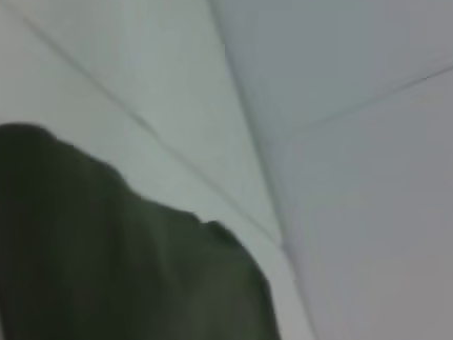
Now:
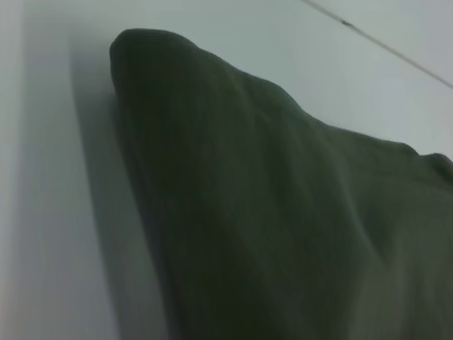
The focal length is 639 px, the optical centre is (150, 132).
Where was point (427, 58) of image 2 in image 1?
[202, 168]
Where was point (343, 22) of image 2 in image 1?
[137, 121]
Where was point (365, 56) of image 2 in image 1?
[152, 153]
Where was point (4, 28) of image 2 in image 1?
out of view
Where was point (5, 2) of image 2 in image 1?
out of view
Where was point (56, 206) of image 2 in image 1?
out of view
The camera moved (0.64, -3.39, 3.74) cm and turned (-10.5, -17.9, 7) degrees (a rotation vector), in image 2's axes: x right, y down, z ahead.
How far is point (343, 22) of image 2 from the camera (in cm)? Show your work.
Match in image 1: (137, 121)
Lens distortion: small
With the camera's turn undone = (137, 121) rotated by (10.5, 17.9, -7) degrees = (335, -13)
Disparity in y = -13 − 22 = -35 px
Pixels from centre = -13 − 132 = -145 px
Depth = (focal length × move down − pixels from centre × move ahead) / disparity = (639 × (-3.39) − (-145) × 3.74) / (-35) = (-2166.21 − (-542.3)) / (-35) = -1623.91 / (-35) = 46.4 cm
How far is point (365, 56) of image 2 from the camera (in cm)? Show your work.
Match in image 1: (152, 153)
Lens distortion: small
With the camera's turn undone = (152, 153) rotated by (10.5, 17.9, -7) degrees = (355, 19)
Disparity in y = 19 − 56 = -37 px
Pixels from centre = 19 − 132 = -113 px
Depth = (focal length × move down − pixels from centre × move ahead) / disparity = (639 × (-3.39) − (-113) × 3.74) / (-37) = (-2166.21 − (-422.62)) / (-37) = -1743.59 / (-37) = 47.1 cm
